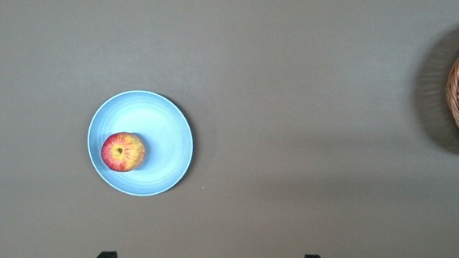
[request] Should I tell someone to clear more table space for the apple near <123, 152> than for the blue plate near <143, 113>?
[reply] no
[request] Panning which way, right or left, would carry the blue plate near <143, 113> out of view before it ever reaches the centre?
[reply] right
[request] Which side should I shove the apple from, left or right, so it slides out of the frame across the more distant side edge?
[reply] left
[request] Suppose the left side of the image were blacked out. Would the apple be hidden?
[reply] yes
